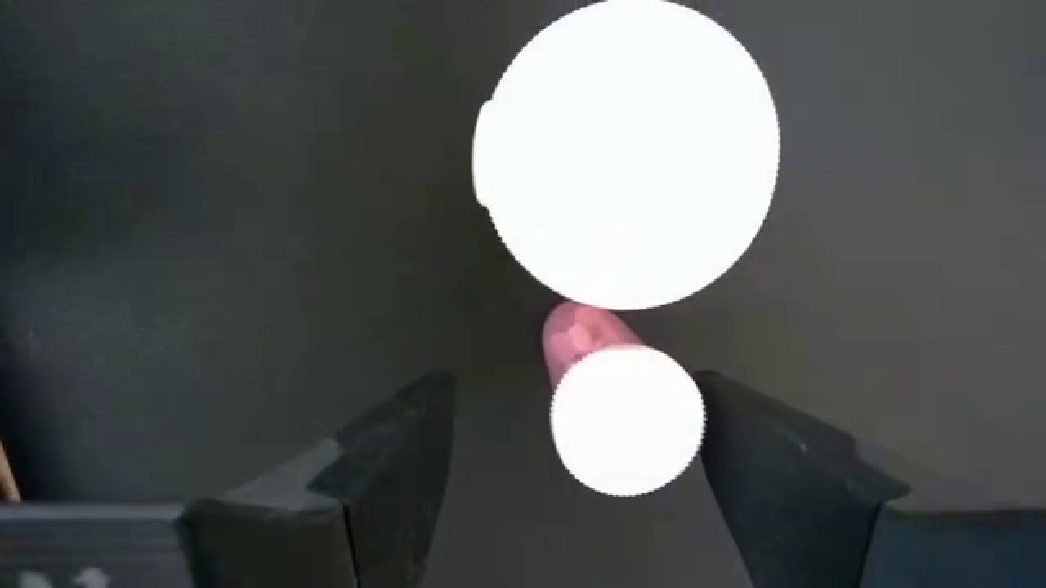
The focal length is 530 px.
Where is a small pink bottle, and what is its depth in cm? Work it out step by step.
Position in the image: (626, 415)
Opposite edges: (551, 404), (698, 389)
Span in the image = √((698 - 551)² + (404 - 389)²) = 148 px
True span ≈ 2.4 cm
Distance from the camera = focal length · true span / span in the image = 530 · 2.4 / 148 = 8.6 cm
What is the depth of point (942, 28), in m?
0.141
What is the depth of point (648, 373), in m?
0.085
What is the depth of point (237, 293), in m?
0.147
